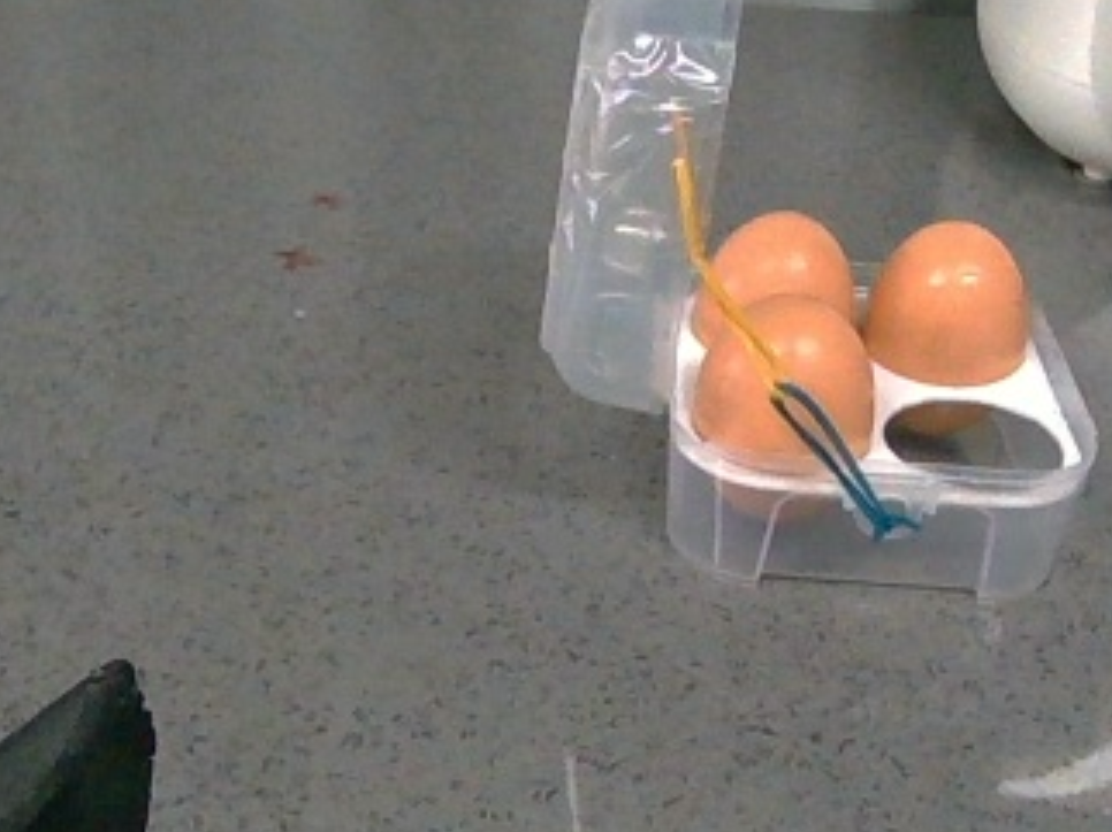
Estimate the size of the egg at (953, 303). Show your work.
Physical size ≈ 3.8 cm
Edge pixels: (871, 303), (1027, 303)
Size in the image = 1027 - 871 = 156 px
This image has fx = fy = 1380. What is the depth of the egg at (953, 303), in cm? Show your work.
Distance from the camera = focal length · physical size / size in the image = 1380 · 3.8 / 156 = 33.6 cm
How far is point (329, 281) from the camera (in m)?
0.451
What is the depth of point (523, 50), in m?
0.673
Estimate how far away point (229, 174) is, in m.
0.522
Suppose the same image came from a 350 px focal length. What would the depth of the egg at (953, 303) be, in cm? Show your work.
Distance from the camera = focal length · physical size / size in the image = 350 · 3.8 / 156 = 8.5 cm
